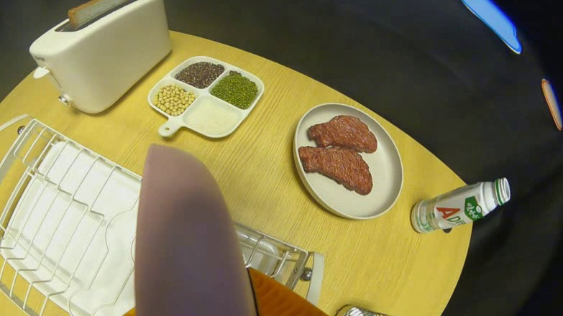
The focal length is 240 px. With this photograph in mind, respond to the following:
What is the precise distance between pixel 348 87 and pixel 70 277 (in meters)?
0.61

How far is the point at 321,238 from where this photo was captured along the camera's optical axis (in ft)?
1.00

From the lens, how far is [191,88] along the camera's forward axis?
1.149 feet

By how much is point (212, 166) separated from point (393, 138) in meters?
0.36

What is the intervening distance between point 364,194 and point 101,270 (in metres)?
0.39

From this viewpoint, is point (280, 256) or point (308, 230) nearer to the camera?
point (280, 256)

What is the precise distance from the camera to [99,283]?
7.08 inches

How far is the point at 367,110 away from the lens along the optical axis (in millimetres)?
477

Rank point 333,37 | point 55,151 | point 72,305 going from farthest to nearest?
point 333,37
point 55,151
point 72,305

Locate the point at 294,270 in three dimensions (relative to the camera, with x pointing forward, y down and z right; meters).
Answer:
(0.206, 0.123, 0.018)

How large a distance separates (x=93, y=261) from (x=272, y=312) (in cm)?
25.4

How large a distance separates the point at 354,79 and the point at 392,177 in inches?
9.27

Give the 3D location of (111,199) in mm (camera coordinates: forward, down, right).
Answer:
(235, 57, -210)

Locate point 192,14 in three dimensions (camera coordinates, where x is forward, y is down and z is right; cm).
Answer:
(40.4, -37.6, -16.8)

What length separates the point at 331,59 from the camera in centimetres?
43.3

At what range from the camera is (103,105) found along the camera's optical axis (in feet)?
0.92

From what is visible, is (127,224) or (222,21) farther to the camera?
(222,21)

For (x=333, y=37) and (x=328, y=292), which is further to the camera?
(x=333, y=37)

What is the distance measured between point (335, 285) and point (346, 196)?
0.486 feet

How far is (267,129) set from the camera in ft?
1.20

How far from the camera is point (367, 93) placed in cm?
47.1

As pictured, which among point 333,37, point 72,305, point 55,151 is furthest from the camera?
point 333,37

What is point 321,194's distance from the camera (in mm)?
327
